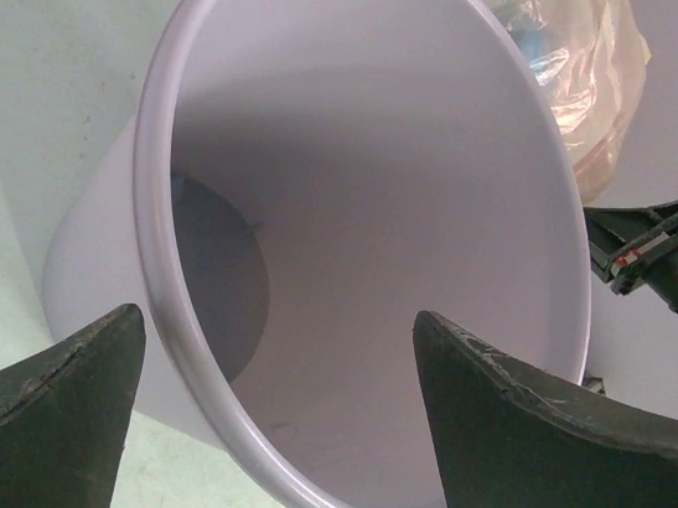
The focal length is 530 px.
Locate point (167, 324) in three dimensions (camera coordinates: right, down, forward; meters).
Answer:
(-0.047, 0.019, 0.142)

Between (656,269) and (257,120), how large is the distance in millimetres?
374

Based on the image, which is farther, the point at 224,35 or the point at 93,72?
the point at 93,72

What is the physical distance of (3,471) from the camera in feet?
0.234

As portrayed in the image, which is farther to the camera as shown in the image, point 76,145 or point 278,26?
point 76,145

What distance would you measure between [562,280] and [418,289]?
8.6 cm

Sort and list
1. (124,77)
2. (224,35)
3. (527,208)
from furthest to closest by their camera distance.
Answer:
(124,77) > (527,208) > (224,35)

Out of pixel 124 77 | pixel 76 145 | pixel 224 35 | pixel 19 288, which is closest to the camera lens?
pixel 224 35

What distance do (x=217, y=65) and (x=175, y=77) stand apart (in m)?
0.129

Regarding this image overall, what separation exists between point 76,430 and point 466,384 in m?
0.077

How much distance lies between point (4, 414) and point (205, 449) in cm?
37.4

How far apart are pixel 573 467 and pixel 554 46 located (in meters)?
0.391

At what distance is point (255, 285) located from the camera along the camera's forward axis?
0.476m

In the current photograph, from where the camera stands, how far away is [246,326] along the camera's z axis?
0.462 metres

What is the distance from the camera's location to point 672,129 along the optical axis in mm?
738

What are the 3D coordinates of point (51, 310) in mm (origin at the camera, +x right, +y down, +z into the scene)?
(-193, 38, 338)

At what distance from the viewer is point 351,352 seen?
0.373m

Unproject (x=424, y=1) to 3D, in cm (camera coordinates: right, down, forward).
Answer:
(4.0, -12.1, 26.2)

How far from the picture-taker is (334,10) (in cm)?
25.8

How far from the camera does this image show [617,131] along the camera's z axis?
18.81 inches

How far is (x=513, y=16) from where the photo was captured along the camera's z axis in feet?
1.284

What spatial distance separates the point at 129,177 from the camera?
0.480 ft

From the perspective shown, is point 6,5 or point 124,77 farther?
point 124,77
